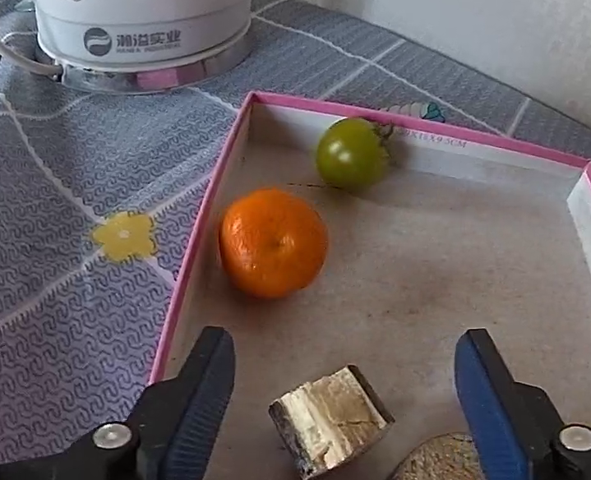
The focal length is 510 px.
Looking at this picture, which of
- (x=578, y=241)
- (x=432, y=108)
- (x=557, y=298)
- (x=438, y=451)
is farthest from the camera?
(x=432, y=108)

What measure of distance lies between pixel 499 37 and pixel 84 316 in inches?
12.83

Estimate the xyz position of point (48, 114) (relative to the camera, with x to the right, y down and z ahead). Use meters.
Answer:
(-0.139, -0.067, 0.253)

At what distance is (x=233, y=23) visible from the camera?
0.289 meters

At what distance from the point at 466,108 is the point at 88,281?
25.0 centimetres

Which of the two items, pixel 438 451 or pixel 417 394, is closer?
pixel 438 451

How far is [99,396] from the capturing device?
0.526ft

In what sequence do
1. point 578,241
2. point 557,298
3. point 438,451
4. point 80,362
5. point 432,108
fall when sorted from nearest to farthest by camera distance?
point 438,451 → point 80,362 → point 557,298 → point 578,241 → point 432,108

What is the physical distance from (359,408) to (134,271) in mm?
104

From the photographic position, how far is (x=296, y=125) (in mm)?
243

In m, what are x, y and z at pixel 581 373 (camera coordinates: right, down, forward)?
(0.120, 0.059, 0.185)

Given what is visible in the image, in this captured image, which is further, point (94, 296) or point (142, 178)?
point (142, 178)

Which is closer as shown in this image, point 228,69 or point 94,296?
point 94,296

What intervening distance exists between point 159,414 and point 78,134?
202 millimetres

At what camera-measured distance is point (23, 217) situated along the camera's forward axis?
0.193 m

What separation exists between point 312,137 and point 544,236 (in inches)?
5.05

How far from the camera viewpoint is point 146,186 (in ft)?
0.740

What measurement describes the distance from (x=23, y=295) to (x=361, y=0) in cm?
33.3

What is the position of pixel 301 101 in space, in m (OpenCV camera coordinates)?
(0.002, -0.066, 0.237)

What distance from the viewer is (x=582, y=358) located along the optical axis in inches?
7.47

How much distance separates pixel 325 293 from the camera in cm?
20.0

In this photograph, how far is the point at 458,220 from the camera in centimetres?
23.5

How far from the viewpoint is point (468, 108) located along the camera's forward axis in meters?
0.308
